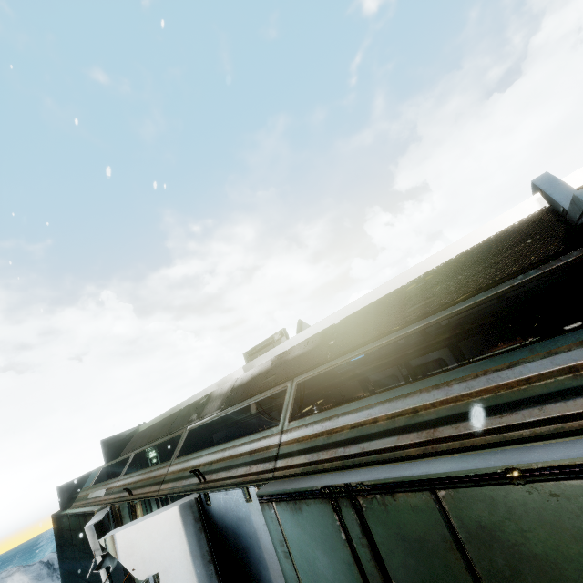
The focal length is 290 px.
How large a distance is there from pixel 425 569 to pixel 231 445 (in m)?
3.14

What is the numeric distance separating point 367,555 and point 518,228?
3.97m

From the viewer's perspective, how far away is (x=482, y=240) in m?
4.30

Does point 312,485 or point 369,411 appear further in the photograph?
point 369,411

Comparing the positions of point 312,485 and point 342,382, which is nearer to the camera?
point 312,485

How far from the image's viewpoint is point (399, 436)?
246 cm

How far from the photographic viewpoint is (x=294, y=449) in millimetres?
3359

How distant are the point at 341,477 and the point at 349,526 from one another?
338 millimetres

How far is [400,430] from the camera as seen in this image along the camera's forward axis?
249 centimetres

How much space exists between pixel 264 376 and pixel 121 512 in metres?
4.30

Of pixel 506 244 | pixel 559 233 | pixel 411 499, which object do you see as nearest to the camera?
pixel 411 499

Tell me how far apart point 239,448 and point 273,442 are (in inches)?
33.5

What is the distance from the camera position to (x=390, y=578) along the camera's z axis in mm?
2172

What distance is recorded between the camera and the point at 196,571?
3879 millimetres

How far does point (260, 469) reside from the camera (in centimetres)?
361

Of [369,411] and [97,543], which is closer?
[369,411]

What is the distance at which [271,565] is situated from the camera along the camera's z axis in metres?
3.28

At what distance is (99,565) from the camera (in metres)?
5.77

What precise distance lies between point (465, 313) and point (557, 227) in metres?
7.41

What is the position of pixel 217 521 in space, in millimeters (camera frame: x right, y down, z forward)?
(-1009, 3125, 3961)

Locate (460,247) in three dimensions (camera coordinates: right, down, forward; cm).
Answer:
(260, -68, 449)

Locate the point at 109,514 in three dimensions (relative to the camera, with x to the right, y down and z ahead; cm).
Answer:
(-402, 492, 645)

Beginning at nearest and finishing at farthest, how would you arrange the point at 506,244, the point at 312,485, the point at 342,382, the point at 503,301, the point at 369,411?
the point at 312,485 → the point at 369,411 → the point at 506,244 → the point at 503,301 → the point at 342,382
